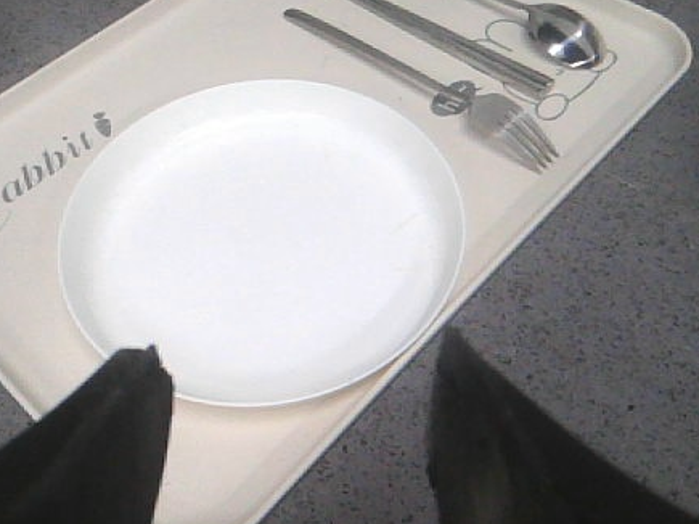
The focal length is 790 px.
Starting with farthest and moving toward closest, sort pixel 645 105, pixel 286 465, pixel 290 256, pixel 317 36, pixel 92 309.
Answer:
1. pixel 317 36
2. pixel 645 105
3. pixel 290 256
4. pixel 92 309
5. pixel 286 465

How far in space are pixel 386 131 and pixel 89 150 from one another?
157mm

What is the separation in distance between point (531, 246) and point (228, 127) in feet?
0.540

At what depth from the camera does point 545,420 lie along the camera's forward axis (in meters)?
0.097

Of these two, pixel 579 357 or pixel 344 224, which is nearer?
pixel 579 357

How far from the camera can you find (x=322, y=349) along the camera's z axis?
33.6cm

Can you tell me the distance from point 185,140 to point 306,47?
0.101 m

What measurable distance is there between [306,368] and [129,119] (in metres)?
0.183

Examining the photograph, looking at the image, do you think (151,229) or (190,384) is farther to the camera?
(151,229)

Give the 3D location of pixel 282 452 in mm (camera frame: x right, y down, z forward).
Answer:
(-27, 75, 313)

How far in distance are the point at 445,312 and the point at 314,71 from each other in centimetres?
17.6

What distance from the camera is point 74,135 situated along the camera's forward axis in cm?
41.3

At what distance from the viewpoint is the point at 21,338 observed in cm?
34.3

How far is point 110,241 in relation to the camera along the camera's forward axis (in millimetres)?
366

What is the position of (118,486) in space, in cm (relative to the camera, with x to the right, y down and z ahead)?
(-2.9, 2.8, 9.8)

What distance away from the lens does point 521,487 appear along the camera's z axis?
0.089m

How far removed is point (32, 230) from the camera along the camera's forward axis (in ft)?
1.236

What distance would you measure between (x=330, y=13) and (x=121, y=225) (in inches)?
7.56

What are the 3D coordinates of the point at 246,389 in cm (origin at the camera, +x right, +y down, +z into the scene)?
(-4.2, 5.2, 32.4)

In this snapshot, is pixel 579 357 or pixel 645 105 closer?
pixel 579 357

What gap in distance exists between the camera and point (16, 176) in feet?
1.302

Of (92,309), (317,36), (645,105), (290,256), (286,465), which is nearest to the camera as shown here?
(286,465)

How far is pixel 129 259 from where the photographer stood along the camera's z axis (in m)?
0.362
